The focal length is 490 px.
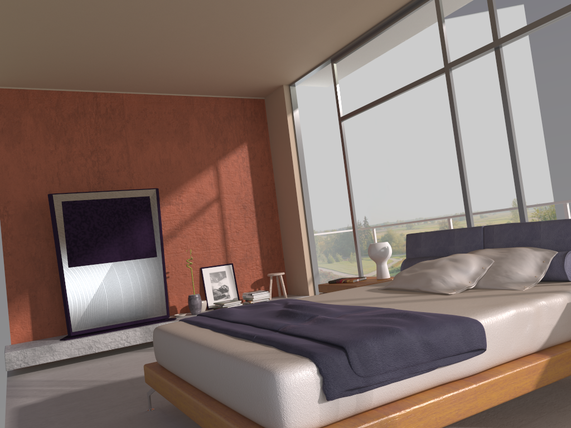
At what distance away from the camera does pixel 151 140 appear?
21.0 feet

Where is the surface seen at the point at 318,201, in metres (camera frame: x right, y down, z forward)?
(1.56, -0.60, 23.66)

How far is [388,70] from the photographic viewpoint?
76.4ft

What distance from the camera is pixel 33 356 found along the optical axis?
16.3 feet

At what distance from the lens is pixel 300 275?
6751 mm

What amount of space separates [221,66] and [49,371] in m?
3.81

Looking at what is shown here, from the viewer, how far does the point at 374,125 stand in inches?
918

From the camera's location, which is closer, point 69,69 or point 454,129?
point 454,129

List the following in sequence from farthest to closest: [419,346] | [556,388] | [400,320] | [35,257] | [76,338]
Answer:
[35,257]
[76,338]
[556,388]
[400,320]
[419,346]

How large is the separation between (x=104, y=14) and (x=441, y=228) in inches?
804

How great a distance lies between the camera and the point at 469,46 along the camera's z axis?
2266 cm

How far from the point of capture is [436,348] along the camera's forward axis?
208 centimetres

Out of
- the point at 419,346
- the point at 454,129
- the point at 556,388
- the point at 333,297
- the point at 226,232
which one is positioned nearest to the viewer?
the point at 419,346

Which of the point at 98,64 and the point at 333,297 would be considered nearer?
the point at 333,297

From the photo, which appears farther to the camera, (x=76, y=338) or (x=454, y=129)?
(x=76, y=338)

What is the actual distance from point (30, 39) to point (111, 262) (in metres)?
2.41

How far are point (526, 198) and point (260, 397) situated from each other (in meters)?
22.9

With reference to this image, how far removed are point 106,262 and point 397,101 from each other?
65.3 ft

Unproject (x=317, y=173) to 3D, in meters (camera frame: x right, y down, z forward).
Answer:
(1.54, -1.97, 23.71)

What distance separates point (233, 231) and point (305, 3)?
129 inches

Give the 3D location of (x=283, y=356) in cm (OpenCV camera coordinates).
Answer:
(-1, 57, 196)

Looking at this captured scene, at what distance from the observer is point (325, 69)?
20.9ft

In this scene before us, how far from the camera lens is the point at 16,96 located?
18.6ft
